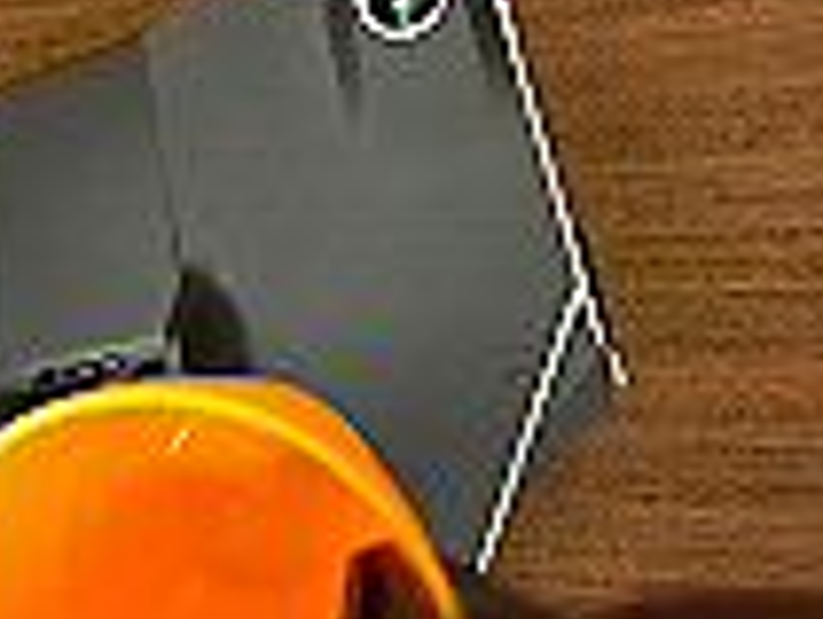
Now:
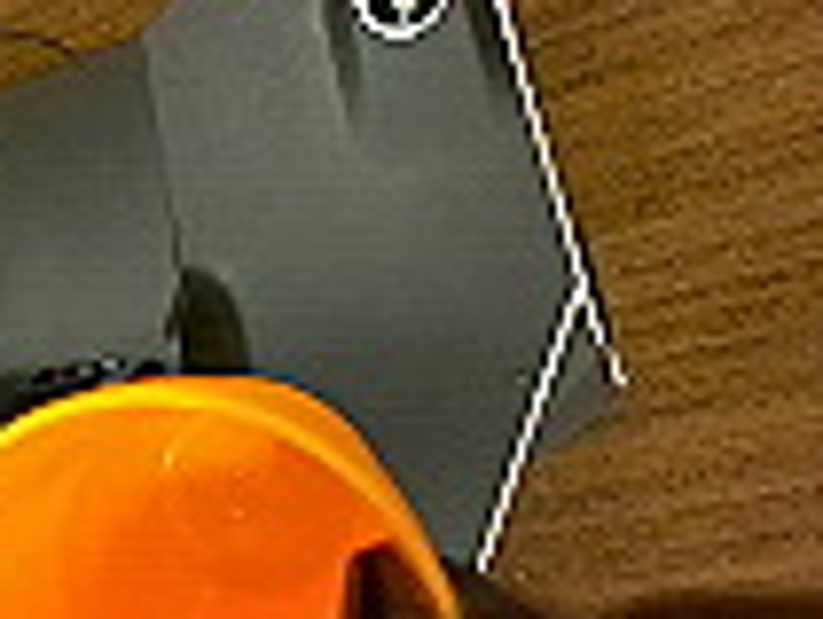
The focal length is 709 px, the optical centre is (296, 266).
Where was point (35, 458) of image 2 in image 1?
on the gripper
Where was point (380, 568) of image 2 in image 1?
on the gripper
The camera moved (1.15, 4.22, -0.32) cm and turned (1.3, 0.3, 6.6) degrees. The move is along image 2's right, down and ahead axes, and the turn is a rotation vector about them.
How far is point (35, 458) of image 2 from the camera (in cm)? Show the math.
Match in image 1: it moves with the camera, so can't triangulate
Estimated depth ≈ 11.9 cm
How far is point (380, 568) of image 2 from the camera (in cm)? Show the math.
Match in image 1: it moves with the camera, so can't triangulate
Estimated depth ≈ 10.5 cm
